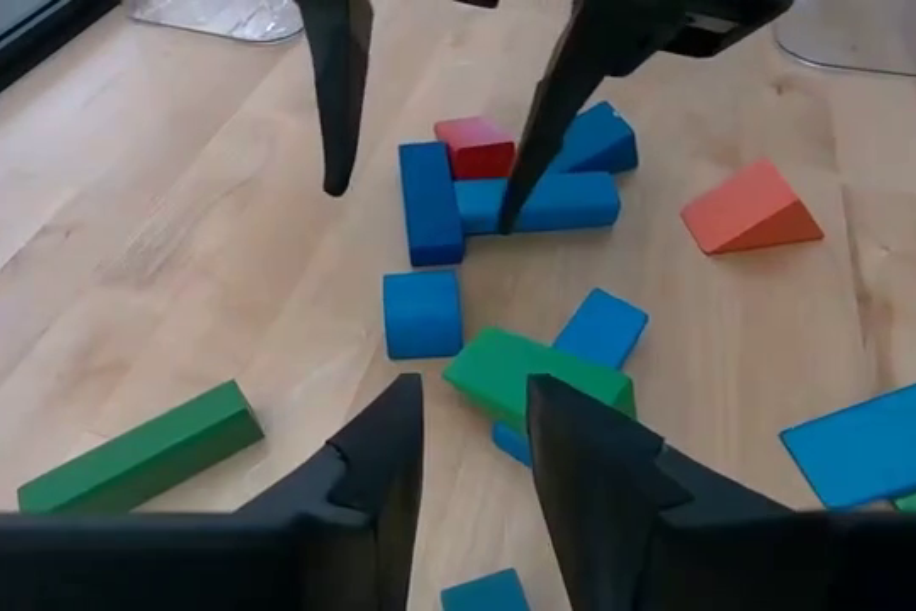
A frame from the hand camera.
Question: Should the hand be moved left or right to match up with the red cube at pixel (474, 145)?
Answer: right

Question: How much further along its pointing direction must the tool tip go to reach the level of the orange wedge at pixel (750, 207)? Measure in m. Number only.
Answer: 0.148

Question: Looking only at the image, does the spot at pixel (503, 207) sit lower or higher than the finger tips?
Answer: higher

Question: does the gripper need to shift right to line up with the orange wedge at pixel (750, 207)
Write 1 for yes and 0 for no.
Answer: 1

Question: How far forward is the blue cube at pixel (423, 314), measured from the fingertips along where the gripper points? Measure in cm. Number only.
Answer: 10.7

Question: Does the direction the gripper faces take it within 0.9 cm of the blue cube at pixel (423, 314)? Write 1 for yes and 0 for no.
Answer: 0

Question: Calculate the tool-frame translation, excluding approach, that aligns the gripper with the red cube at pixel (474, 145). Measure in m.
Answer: 0.016 right; 0.040 up

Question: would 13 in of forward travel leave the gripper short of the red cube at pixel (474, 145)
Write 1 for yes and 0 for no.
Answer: 0

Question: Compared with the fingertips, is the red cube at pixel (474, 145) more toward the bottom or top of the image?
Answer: top

